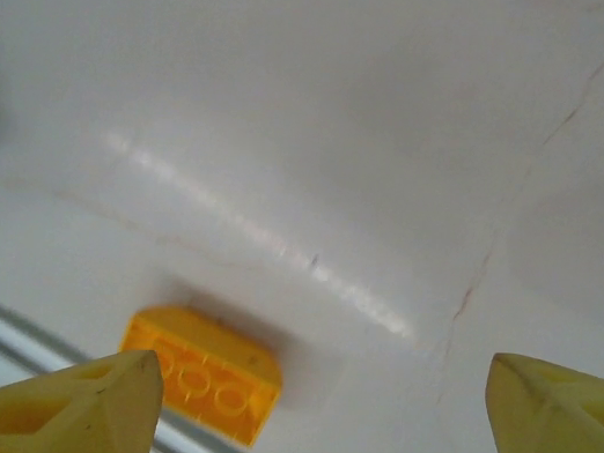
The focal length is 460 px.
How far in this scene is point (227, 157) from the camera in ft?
0.57

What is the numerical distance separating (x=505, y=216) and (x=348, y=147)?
62mm

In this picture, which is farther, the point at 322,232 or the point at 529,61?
the point at 322,232

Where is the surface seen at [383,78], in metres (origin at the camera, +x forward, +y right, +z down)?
(0.155, 0.028, -0.052)

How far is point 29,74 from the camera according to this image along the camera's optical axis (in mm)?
177

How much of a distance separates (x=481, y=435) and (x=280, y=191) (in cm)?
13.2

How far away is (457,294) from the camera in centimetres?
17.3

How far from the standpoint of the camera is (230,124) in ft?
0.55

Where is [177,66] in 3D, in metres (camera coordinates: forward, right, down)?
(0.166, -0.045, -0.059)

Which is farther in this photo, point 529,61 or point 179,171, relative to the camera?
point 179,171

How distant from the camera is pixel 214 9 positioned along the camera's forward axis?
15.8 centimetres

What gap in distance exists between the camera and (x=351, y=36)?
15.3 centimetres

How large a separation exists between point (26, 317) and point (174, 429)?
0.09 metres

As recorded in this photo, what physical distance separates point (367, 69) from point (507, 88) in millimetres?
48

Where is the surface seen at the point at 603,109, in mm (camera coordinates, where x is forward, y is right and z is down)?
(145, 101, -39)

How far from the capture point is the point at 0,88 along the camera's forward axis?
181 mm

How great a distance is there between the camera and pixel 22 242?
20.0cm

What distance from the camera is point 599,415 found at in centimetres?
7.0

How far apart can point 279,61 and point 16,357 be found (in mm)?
186

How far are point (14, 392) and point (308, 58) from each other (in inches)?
5.05

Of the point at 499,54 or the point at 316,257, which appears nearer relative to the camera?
the point at 499,54
